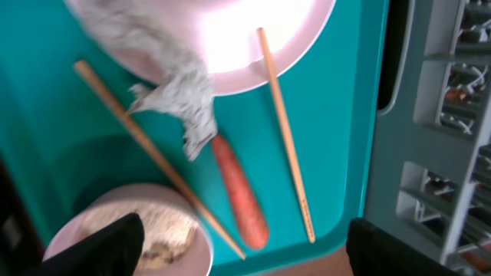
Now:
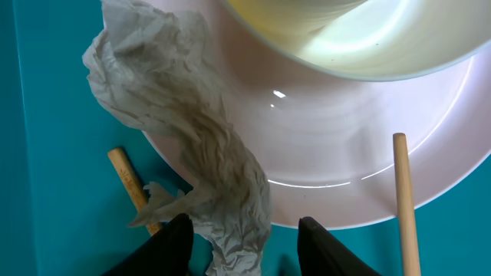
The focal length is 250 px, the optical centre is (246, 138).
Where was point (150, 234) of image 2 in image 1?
[119, 118]
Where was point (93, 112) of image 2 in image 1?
[53, 34]
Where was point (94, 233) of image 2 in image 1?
[78, 124]
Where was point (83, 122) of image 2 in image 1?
[47, 42]
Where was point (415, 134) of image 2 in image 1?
[281, 31]
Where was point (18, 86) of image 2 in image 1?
out of view
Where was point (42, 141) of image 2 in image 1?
[17, 61]
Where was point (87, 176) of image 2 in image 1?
[62, 84]
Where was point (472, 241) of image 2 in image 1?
[323, 98]
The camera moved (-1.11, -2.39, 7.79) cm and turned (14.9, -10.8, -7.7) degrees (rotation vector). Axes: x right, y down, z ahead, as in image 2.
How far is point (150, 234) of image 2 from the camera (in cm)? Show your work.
Same point in image 1: (119, 118)
Lens distortion: small
Without the rotation = (119, 118) rotated by (-14.9, 10.8, 7.7) degrees = (173, 170)
Shift in y = 170 − 234 = -64 px
Pixels from centre = 170 − 138 = 32 px
Depth = (focal length × move down − pixels from centre × move ahead) ÷ shift = (250 × (-2.39) − 32 × 7.79) ÷ (-64) = (-597.5 − 249.28) ÷ (-64) = -846.78 ÷ (-64) = 13.2 cm
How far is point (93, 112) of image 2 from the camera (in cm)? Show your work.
Same point in image 1: (53, 34)
Lens distortion: small
Without the rotation = (53, 34) rotated by (-14.9, 10.8, 7.7) degrees = (138, 94)
Shift in x = 138 − 93 = 45 px
Pixels from centre = 138 − 246 = -108 px
Depth = (focal length × move right − pixels from centre × move ahead) ÷ shift = (250 × (-1.11) − (-108) × 7.79) ÷ 45 = (-277.5 − (-841.32)) ÷ 45 = 563.82 ÷ 45 = 12.5 cm
